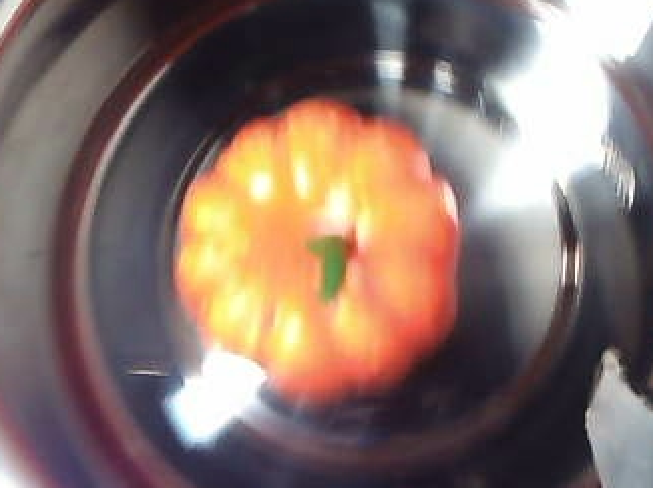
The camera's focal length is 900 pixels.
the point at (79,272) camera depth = 26 centimetres
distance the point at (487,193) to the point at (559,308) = 4 centimetres
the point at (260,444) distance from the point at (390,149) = 9 centimetres
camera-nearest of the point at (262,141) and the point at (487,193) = the point at (262,141)
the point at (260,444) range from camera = 26 centimetres
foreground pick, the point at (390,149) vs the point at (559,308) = the point at (390,149)
